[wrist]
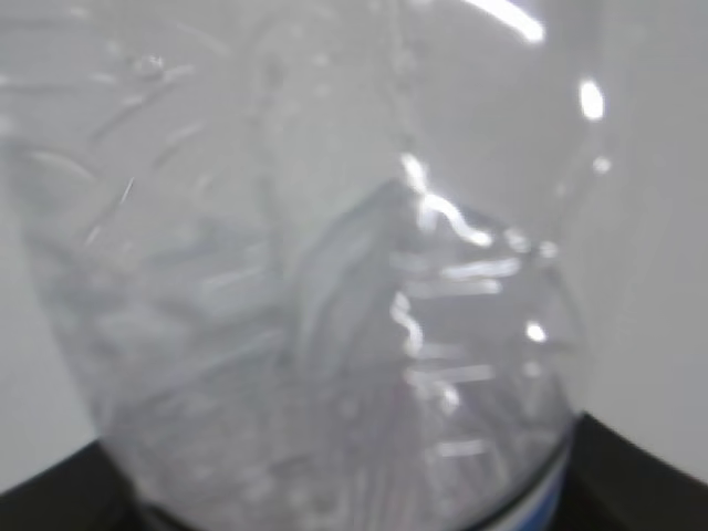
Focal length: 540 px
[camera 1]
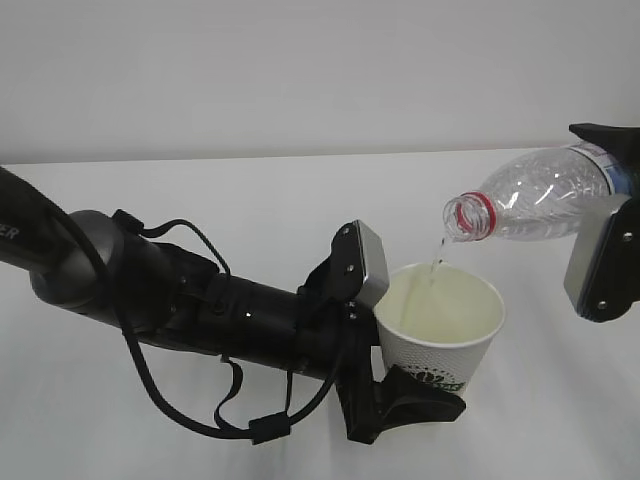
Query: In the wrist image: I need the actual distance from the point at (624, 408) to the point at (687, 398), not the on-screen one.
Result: 2.4 centimetres
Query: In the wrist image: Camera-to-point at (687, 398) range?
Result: 21.8 centimetres
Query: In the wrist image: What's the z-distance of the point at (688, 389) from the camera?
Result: 21.9 centimetres
